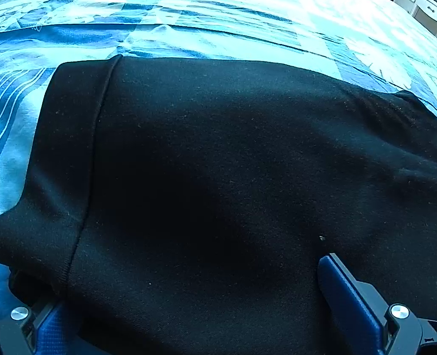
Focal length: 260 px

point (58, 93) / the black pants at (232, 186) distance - 0.110 m
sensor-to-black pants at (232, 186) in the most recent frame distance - 0.111 m
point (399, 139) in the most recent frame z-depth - 0.165 m
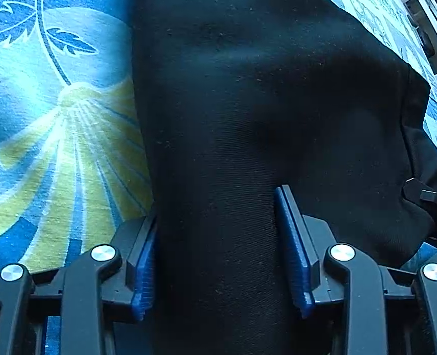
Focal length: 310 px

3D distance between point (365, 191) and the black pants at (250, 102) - 0.112 m
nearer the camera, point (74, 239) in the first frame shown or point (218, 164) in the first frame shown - Point (74, 239) in the first frame shown
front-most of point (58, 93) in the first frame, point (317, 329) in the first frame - Point (317, 329) in the first frame
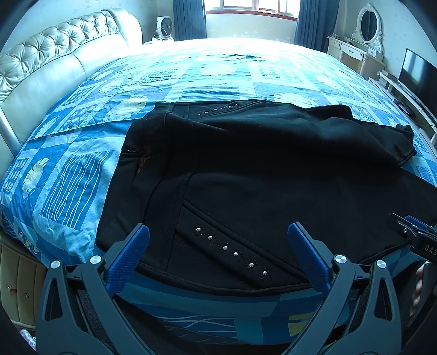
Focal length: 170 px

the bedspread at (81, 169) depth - 0.244 m
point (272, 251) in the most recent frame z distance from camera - 0.153 m
